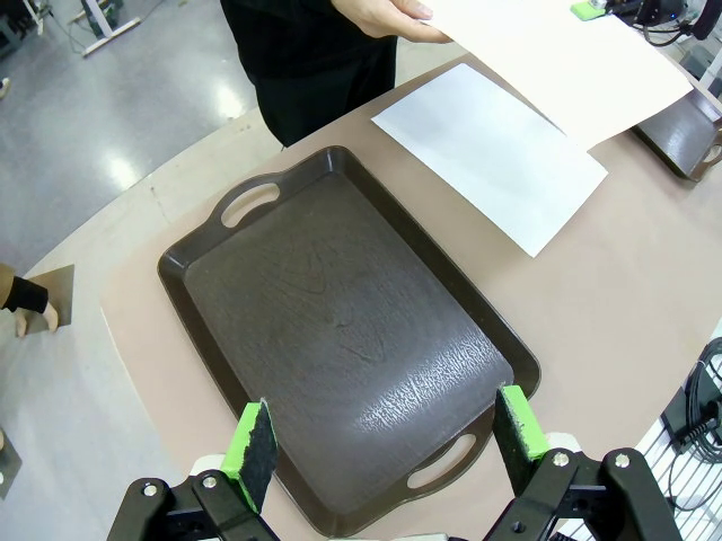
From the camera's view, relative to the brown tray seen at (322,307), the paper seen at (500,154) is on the right.
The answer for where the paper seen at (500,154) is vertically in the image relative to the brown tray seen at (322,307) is up.
